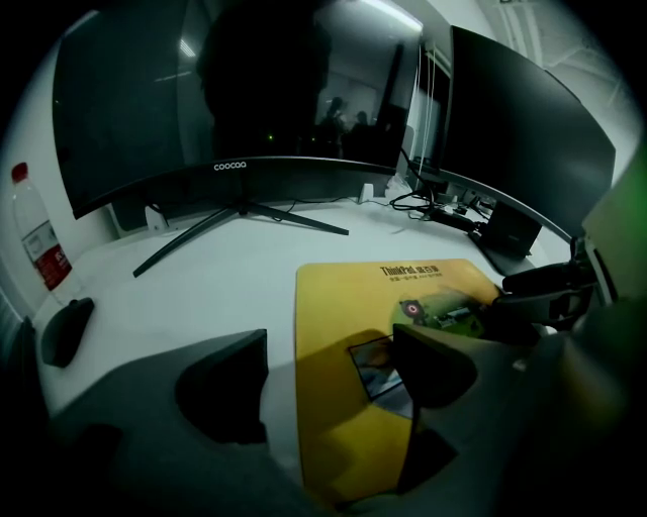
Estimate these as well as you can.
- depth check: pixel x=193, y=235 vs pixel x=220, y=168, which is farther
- pixel x=193, y=235
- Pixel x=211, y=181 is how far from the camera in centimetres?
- Roughly 21.2 cm.
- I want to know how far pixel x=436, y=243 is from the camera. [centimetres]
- Pixel x=436, y=243 sits about 25.3 cm away.
